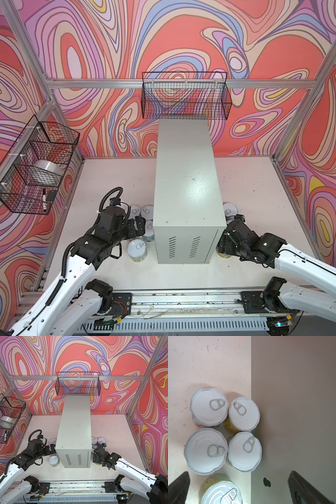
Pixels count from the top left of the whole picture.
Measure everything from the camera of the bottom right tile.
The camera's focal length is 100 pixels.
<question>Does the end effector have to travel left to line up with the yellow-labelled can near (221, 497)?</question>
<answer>yes</answer>
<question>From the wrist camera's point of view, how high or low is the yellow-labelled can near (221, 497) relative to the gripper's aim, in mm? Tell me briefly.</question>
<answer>Around 98 millimeters down, I think.</answer>
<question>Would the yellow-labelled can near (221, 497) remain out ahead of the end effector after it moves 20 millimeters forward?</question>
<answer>yes</answer>
